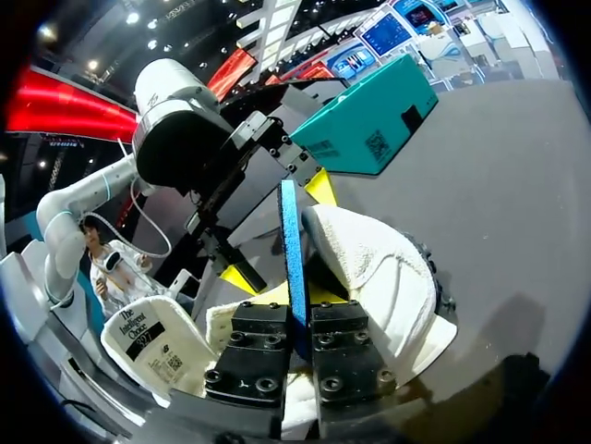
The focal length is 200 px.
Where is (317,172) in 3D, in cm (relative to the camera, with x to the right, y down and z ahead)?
(1.2, -2.8, 13.4)

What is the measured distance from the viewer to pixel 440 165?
21.2cm

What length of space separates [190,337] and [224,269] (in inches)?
2.70

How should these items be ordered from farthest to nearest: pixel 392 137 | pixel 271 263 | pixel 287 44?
pixel 287 44 → pixel 271 263 → pixel 392 137

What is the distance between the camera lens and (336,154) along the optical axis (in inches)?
15.22

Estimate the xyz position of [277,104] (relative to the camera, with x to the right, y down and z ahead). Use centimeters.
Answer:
(-29.9, -145.3, 234.4)

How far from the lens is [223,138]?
0.481ft

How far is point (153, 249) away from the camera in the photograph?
209.0 cm

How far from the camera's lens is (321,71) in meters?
5.388

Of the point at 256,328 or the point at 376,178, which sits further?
the point at 376,178

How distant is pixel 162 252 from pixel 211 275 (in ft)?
7.046

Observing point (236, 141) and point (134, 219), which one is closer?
point (236, 141)

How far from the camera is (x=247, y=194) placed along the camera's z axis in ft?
8.090

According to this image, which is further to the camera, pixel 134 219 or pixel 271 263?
pixel 134 219

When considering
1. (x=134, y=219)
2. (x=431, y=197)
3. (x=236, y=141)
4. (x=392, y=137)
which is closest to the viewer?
(x=236, y=141)

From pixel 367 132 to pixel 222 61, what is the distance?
635.0 centimetres

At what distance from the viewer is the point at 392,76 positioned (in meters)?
0.287

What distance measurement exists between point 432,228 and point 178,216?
2704 millimetres

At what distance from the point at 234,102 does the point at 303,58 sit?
510.7cm

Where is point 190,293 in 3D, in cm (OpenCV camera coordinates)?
(-128.1, 94.4, 191.0)

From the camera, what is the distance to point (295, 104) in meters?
0.756

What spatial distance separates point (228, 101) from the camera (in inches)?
84.23

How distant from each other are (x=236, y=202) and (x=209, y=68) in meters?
4.803
